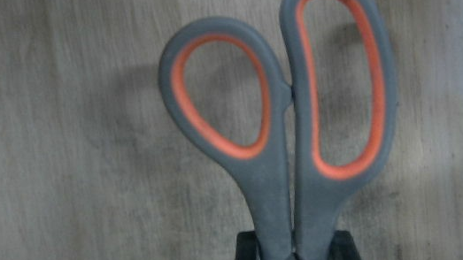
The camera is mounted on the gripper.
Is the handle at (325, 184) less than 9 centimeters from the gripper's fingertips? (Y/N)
Y.
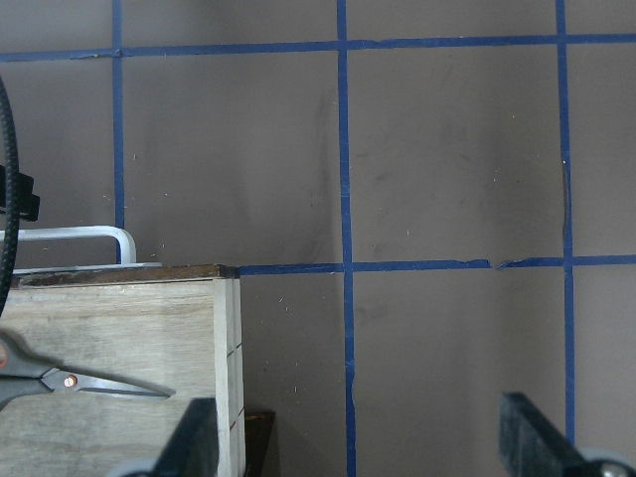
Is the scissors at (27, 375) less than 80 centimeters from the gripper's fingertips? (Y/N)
Y.
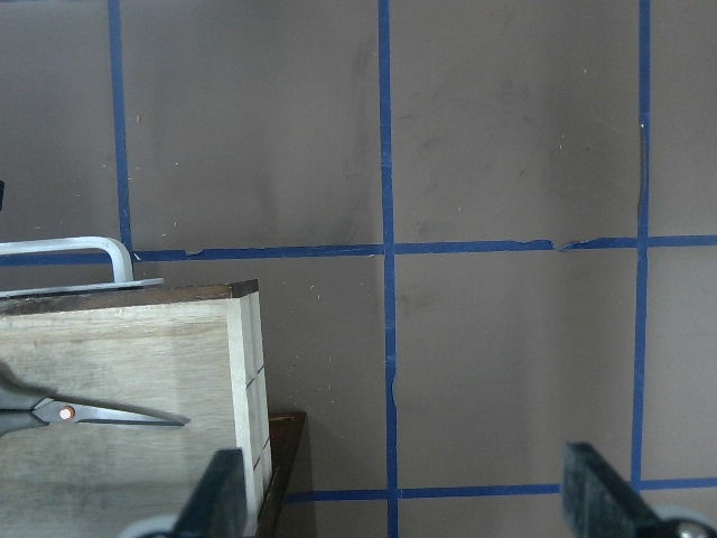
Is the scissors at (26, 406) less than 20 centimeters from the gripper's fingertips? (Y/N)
N.
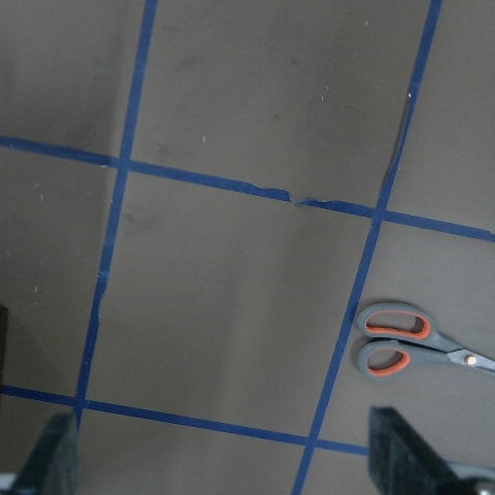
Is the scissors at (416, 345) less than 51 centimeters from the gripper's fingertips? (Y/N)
Y.
